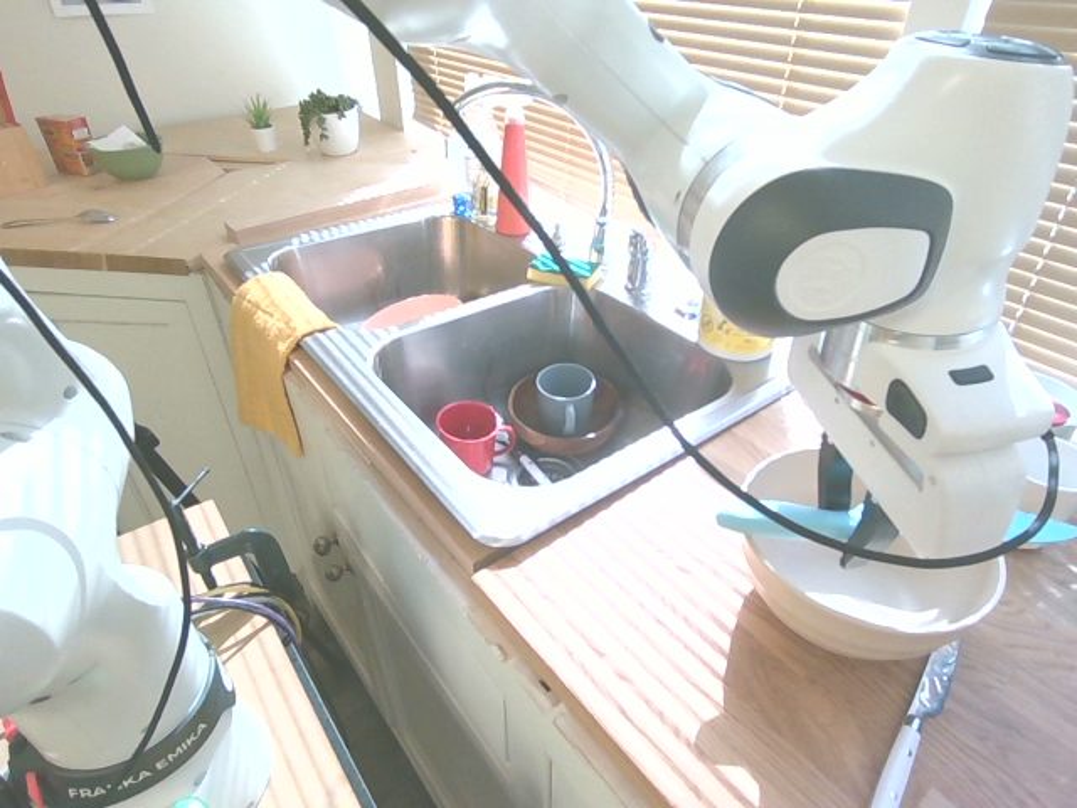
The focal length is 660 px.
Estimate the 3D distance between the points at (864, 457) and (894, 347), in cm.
9.8
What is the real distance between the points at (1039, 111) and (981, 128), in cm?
2.3
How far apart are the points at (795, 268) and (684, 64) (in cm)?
14.8
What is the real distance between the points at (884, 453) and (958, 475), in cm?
6.7
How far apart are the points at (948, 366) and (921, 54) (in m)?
0.150
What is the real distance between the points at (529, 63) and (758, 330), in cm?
17.5
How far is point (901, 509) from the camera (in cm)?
39.0
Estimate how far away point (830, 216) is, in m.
0.276
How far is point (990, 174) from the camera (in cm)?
28.9
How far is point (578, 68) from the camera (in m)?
0.337
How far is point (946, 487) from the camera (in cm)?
33.6
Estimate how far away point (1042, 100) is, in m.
0.275
